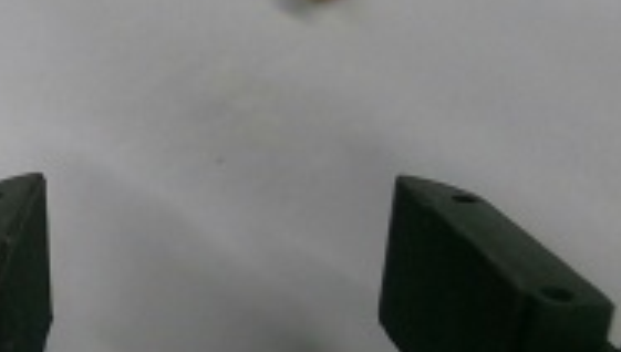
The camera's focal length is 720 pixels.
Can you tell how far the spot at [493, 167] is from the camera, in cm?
The spot at [493, 167] sits about 13.6 centimeters away.
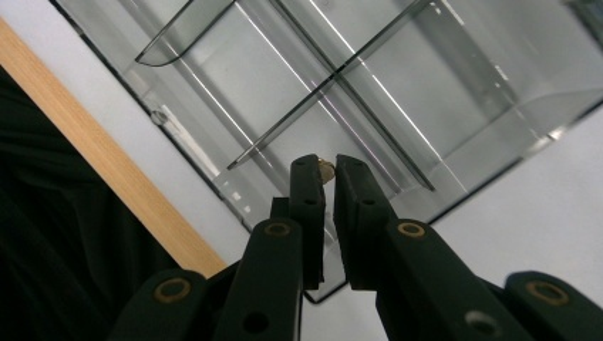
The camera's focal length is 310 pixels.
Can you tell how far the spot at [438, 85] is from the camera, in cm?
The spot at [438, 85] sits about 13.5 centimeters away.
